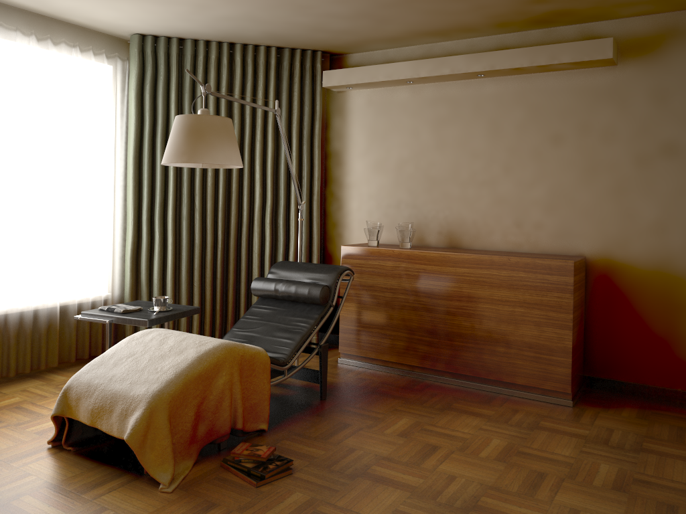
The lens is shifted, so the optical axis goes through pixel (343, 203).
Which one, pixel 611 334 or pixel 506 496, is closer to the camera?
pixel 506 496

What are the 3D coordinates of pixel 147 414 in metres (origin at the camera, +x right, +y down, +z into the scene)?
(-0.83, 0.90, 2.52)

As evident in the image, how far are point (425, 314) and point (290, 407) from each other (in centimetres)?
116

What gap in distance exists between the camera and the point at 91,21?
4.22 meters

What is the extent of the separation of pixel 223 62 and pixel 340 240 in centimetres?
174

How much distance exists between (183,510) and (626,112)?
3.44 meters

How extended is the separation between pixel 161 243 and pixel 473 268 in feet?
7.74

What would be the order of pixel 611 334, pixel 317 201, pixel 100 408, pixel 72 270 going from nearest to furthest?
pixel 100 408 < pixel 611 334 < pixel 72 270 < pixel 317 201

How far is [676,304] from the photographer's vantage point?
12.2 feet

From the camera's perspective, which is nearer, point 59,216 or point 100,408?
point 100,408

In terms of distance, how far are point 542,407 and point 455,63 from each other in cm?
238

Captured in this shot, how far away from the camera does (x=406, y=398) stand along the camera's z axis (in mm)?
3715

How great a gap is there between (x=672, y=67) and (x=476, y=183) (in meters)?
1.46

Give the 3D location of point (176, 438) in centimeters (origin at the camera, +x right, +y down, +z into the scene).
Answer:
(-74, 105, 264)

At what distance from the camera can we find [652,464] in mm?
2829

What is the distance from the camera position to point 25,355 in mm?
3938

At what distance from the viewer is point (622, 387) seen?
386 cm

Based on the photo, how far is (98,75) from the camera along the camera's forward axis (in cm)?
440

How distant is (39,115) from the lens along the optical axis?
4.02m

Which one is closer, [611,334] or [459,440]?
[459,440]

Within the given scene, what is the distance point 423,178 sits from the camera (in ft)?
15.1

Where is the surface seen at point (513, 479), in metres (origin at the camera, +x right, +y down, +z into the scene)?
(0.76, 1.23, 2.64)

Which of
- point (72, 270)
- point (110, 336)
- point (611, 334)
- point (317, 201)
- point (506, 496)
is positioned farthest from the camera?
point (317, 201)
